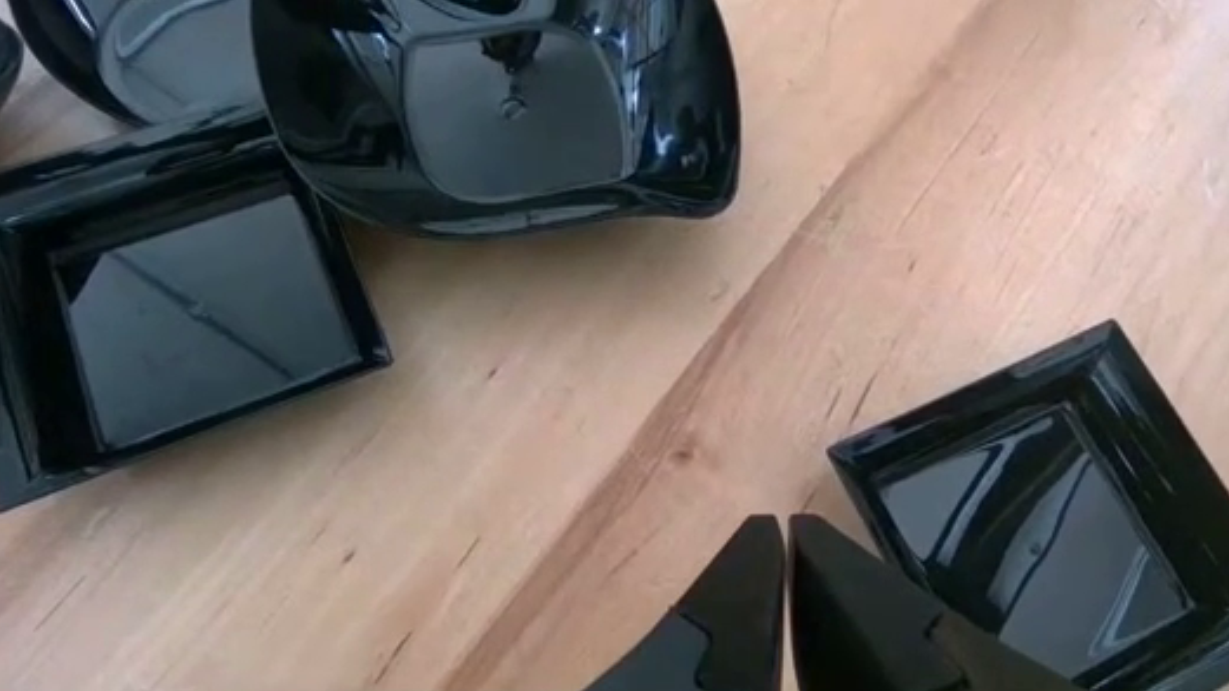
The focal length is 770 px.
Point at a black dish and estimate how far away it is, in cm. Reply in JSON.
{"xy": [489, 112], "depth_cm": 16.2}
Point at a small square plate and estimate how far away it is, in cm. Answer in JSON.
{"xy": [1046, 501], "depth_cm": 14.3}
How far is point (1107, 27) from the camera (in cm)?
18.8
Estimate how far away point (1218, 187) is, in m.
0.17
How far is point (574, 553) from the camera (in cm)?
13.7
